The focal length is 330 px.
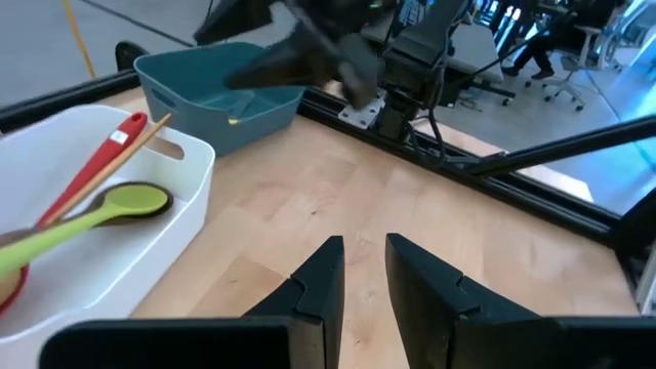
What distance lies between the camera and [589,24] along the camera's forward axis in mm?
3274

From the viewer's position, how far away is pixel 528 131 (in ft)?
9.587

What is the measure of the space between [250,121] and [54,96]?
0.240m

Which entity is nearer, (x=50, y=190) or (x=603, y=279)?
(x=50, y=190)

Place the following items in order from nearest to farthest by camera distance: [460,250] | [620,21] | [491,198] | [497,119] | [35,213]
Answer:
[35,213] < [460,250] < [491,198] < [497,119] < [620,21]

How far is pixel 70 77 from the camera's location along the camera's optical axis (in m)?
2.008

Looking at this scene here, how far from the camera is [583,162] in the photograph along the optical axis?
8.341 feet

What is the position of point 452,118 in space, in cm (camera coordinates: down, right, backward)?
(-58.9, 102.0, -277.3)

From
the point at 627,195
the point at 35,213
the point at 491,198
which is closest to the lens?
the point at 35,213

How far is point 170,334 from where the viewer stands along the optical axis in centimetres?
3.6

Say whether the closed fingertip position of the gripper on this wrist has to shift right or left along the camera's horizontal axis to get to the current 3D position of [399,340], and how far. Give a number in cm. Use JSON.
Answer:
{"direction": "right", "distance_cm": 4.9}

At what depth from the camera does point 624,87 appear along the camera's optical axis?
391.7cm

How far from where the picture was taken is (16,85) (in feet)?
5.996

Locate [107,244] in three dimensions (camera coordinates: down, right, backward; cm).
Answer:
(4.8, -19.2, -28.2)

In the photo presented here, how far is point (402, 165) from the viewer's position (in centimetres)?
49.9

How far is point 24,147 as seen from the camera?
0.845 feet

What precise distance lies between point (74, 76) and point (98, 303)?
96.44 inches

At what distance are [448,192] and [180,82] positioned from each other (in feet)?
1.339

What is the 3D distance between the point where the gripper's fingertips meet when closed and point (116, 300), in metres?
0.196

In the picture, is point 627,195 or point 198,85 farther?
point 627,195

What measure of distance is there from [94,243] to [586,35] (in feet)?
14.370

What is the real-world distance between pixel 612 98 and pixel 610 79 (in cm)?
65.5

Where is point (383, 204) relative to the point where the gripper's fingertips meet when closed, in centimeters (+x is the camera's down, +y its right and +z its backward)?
(0.1, 5.7, -31.0)

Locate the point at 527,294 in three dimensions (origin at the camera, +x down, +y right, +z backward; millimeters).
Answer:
(115, 214, -359)

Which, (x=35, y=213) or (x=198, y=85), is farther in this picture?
(x=198, y=85)

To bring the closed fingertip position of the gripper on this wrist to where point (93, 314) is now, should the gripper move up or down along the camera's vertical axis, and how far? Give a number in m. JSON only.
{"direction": "down", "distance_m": 0.057}

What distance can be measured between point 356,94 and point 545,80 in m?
4.427
